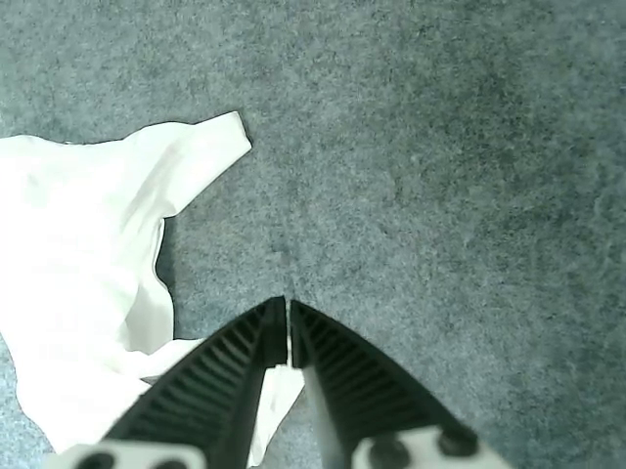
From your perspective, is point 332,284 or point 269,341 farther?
point 332,284

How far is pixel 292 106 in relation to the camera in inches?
10.96

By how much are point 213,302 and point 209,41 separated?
0.17 meters

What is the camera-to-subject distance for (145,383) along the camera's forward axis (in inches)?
10.66

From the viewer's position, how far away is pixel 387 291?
270mm

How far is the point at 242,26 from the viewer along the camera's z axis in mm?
284

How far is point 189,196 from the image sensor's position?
0.29 m

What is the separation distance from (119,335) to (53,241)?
75 mm

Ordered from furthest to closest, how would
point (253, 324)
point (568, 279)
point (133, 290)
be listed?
point (133, 290) > point (568, 279) > point (253, 324)

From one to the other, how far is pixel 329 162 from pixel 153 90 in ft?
0.43

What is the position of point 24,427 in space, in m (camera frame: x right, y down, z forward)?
(-0.213, 0.143, 0.327)

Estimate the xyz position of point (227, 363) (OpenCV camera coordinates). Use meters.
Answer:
(-0.019, 0.030, 0.102)

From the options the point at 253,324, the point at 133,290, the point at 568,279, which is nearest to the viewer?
the point at 253,324

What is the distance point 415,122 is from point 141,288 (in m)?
0.21

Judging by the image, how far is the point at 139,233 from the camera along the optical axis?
277mm

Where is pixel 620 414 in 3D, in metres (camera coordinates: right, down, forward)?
(0.173, 0.100, 0.245)

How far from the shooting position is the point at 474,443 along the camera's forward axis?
0.08 m

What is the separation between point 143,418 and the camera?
8.4cm

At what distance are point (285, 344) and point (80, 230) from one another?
0.21 metres

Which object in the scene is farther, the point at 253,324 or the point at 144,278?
the point at 144,278

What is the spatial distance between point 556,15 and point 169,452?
0.933ft

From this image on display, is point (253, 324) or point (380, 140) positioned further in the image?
point (380, 140)

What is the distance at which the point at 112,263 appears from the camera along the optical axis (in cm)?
27.5
